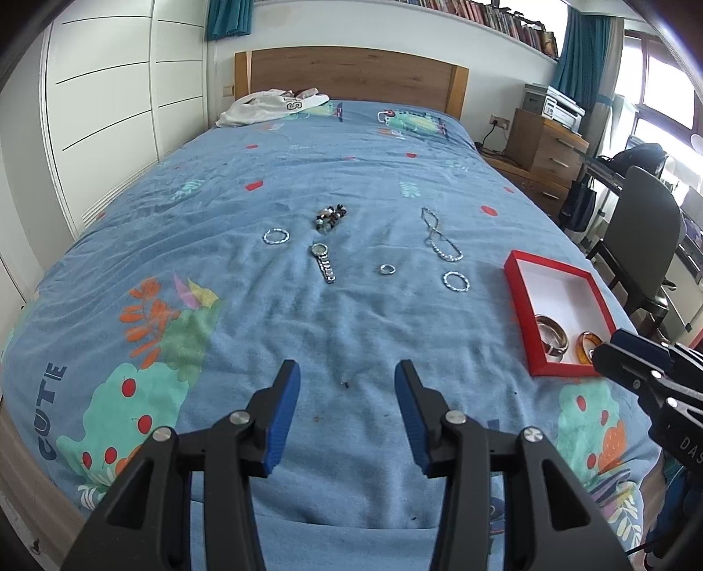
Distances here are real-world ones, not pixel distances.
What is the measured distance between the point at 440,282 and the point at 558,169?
183.2 cm

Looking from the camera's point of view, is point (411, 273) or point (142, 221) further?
point (142, 221)

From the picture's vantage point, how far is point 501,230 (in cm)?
49.3

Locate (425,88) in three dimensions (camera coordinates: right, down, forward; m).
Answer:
(0.508, -1.354, 1.326)

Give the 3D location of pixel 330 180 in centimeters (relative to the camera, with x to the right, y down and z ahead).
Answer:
(-3.9, -25.8, 56.6)

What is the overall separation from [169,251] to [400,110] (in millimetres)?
1398

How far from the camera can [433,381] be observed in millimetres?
257

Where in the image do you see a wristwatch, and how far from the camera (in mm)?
(324, 261), 370 mm

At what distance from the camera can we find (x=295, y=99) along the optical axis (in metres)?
1.16

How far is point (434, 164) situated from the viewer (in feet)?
2.55

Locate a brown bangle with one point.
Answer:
(552, 341)

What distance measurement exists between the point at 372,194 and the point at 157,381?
498 mm

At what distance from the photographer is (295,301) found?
12.58 inches

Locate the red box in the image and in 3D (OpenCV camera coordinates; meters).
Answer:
[518,280], at (0.251, -0.022, 0.342)

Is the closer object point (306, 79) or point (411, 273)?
point (411, 273)

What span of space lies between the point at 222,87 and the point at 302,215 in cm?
184.4

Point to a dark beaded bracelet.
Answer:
(331, 218)

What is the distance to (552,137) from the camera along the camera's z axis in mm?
1142

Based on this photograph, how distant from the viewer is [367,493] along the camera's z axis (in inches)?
7.17

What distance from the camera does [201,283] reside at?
0.32 m

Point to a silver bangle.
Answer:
(276, 236)

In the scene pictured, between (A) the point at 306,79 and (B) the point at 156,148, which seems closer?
(B) the point at 156,148

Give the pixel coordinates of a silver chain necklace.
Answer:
(440,242)
